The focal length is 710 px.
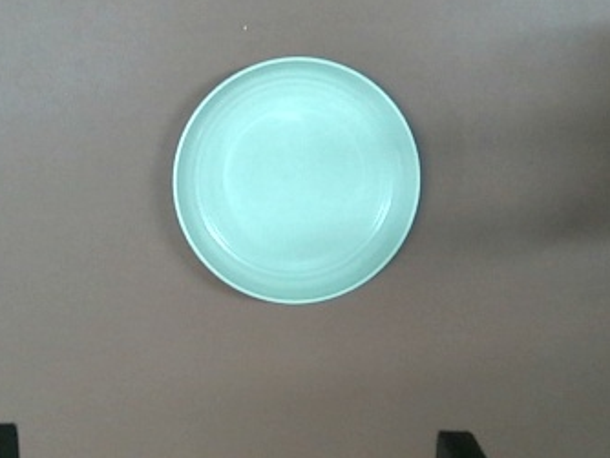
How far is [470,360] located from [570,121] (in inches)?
8.02

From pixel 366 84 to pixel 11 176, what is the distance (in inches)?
10.96

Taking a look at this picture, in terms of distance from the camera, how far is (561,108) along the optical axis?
0.545 meters

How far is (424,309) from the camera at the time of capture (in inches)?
22.53

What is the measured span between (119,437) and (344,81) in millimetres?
337

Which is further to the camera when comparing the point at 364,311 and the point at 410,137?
the point at 364,311

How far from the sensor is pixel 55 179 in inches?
21.09

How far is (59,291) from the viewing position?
552mm

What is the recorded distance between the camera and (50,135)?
529 mm

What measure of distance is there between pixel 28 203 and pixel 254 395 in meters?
0.235

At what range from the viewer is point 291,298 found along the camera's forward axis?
0.547 m

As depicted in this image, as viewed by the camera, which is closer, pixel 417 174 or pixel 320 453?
pixel 417 174

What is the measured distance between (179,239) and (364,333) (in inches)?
6.49

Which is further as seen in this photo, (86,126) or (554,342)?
(554,342)

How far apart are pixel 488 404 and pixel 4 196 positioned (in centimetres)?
42.0

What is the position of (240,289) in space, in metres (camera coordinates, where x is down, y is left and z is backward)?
(0.046, 0.050, -0.544)

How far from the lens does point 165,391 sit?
22.53 inches

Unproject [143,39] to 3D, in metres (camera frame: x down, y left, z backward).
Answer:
(-0.142, 0.121, -0.519)

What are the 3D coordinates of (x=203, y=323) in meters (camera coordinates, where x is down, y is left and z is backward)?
(0.075, 0.081, -0.565)

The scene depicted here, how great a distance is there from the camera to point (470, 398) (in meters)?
0.587

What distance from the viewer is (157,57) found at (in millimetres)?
522
